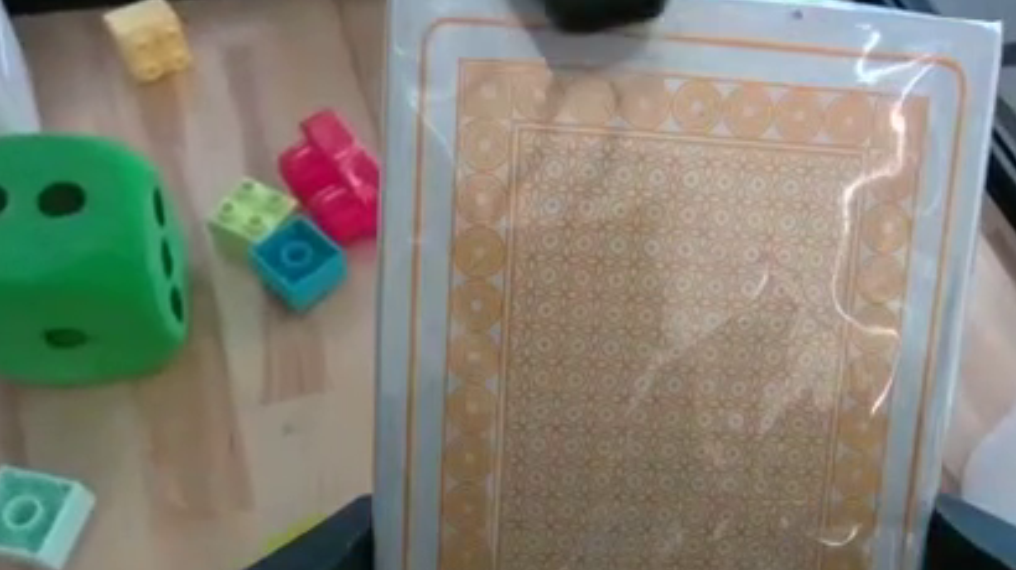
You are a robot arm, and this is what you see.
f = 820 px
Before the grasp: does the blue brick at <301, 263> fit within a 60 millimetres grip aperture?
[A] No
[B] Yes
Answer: [B]
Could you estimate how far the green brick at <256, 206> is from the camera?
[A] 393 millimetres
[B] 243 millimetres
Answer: [A]
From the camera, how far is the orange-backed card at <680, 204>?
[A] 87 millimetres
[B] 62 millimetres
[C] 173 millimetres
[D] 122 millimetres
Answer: [A]
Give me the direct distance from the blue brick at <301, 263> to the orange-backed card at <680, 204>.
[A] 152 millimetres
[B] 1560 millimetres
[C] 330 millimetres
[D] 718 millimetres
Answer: [C]
